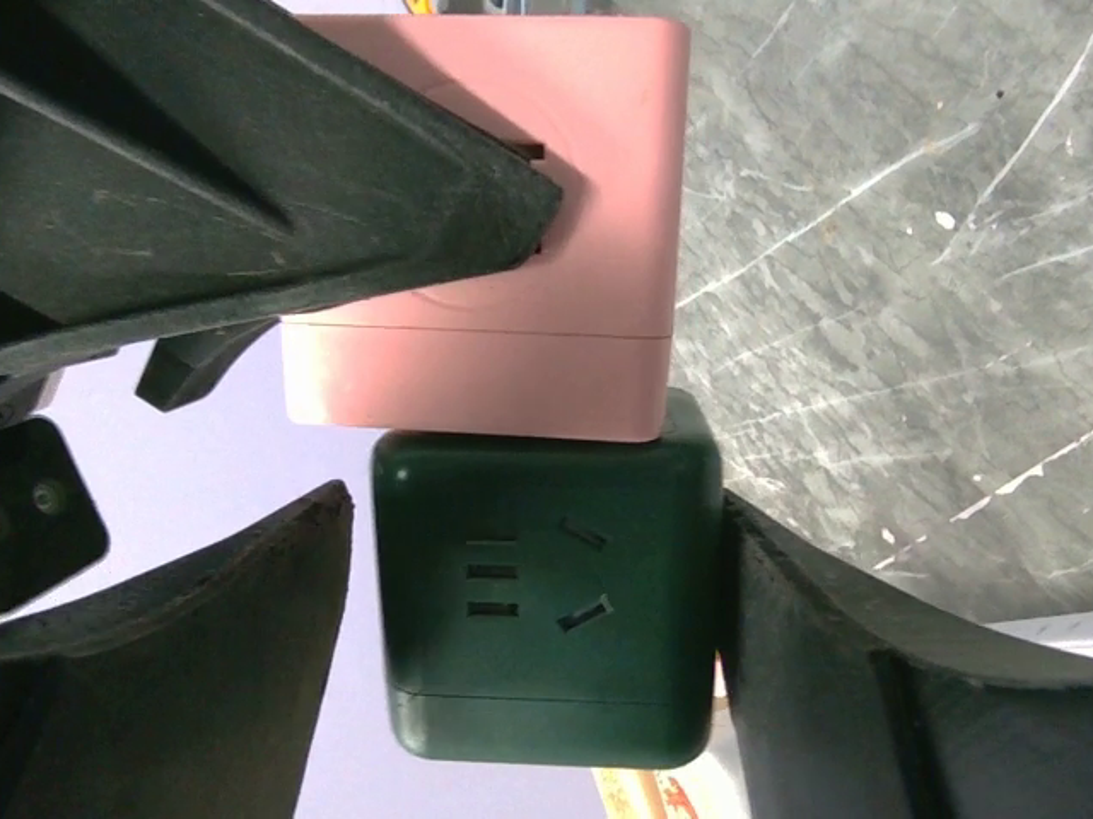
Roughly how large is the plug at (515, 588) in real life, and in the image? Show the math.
Actual size ≈ 5.3 cm
Edge pixels: (381, 597), (715, 575)
Size in pixels = √((715 - 381)² + (597 - 575)²) = 335 px
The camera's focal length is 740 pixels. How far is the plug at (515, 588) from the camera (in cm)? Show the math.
Distance from the camera = focal length × actual size / size in pixels = 740 × 5.3 / 335 = 11.7 cm
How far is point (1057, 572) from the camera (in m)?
0.257
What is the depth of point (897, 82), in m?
0.257
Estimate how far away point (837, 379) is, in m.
0.327
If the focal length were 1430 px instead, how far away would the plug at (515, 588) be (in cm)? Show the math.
Distance from the camera = focal length × actual size / size in pixels = 1430 × 5.3 / 335 = 22.6 cm
